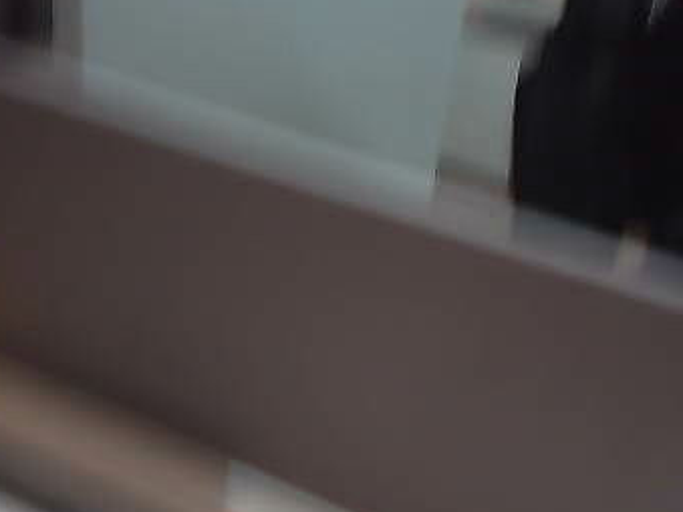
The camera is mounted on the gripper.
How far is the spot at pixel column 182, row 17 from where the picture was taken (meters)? around 2.3 meters
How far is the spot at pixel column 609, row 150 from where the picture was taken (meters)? around 2.0 meters
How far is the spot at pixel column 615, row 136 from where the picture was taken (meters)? around 2.0 meters
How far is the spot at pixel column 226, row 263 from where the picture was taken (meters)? around 0.8 meters
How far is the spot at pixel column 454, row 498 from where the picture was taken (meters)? around 0.8 meters
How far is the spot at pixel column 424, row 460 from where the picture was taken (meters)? around 0.8 meters
